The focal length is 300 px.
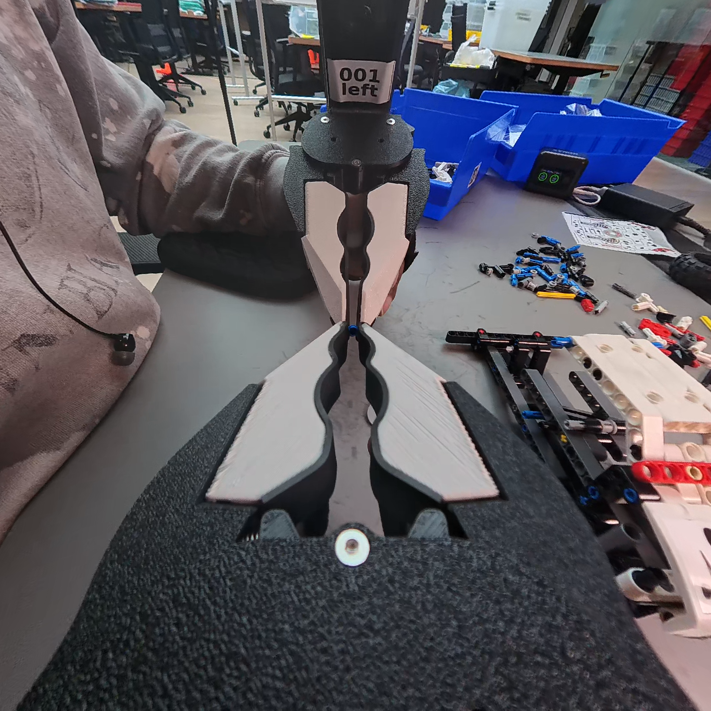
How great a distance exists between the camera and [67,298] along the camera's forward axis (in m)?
0.177

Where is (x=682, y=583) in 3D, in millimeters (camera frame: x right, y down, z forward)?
(102, 71, 93)

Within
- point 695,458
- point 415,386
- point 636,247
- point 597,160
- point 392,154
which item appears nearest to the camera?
point 415,386

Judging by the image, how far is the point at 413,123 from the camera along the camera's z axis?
0.587m

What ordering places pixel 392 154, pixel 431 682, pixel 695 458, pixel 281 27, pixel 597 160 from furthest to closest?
1. pixel 281 27
2. pixel 597 160
3. pixel 392 154
4. pixel 695 458
5. pixel 431 682

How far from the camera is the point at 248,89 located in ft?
12.447

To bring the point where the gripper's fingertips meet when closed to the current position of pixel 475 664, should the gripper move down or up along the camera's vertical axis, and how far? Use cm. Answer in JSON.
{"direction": "down", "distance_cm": 5.6}

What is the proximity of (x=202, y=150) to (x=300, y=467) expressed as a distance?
0.366 metres

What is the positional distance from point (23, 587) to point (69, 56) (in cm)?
35.5

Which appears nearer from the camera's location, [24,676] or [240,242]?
[24,676]

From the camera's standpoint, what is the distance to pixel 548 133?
0.497 meters

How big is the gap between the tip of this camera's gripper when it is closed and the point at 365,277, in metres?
0.030

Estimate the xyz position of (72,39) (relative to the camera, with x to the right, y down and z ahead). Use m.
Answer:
(-0.215, -0.240, 0.227)

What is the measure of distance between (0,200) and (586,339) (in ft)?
1.034

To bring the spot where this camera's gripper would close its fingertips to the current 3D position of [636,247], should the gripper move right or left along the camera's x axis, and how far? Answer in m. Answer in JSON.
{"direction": "right", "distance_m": 0.377}

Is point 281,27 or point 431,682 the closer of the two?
point 431,682

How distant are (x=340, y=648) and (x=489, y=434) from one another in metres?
0.056

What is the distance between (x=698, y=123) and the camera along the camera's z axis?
3.324 metres

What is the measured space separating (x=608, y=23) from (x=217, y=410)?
6890 mm

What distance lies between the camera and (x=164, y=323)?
25.7 centimetres

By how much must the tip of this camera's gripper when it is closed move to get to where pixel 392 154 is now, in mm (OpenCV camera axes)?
(23, -111, 34)

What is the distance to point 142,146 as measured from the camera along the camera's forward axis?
294mm

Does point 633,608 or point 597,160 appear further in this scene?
point 597,160

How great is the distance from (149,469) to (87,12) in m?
5.076

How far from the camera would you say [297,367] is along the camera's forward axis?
0.103 metres

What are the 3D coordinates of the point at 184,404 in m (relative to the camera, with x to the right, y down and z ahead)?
(-0.117, 0.034, 0.205)

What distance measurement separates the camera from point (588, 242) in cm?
40.8
